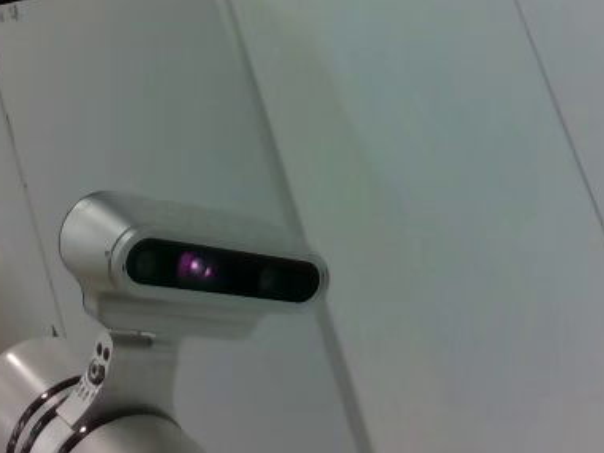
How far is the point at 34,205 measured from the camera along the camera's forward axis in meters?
1.469

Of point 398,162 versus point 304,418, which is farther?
point 304,418

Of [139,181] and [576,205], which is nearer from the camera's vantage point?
[576,205]

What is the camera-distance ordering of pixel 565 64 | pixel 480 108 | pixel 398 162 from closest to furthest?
1. pixel 565 64
2. pixel 480 108
3. pixel 398 162

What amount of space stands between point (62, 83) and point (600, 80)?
1.032 meters

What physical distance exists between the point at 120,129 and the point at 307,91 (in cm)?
35.7

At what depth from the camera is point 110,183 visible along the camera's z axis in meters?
1.483

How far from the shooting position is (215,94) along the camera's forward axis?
1514 mm

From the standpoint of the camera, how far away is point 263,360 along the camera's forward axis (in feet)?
4.760

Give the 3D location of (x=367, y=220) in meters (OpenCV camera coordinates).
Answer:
(0.082, -0.008, 1.193)

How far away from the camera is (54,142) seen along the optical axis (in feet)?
4.879

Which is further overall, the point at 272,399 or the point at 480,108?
the point at 272,399

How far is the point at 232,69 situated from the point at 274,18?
19.9cm

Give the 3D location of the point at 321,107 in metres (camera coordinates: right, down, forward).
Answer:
(0.026, -0.156, 1.249)

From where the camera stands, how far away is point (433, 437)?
3.749 ft

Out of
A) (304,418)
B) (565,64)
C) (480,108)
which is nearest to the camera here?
(565,64)

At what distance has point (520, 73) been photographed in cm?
74.3

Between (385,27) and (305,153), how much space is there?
45.0cm

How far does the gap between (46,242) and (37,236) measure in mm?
17

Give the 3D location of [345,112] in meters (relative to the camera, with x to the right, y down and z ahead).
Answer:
(0.049, -0.128, 1.069)

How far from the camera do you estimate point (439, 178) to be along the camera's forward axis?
90.9 centimetres

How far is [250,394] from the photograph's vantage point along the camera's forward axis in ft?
4.729

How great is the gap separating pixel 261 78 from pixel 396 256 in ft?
1.675
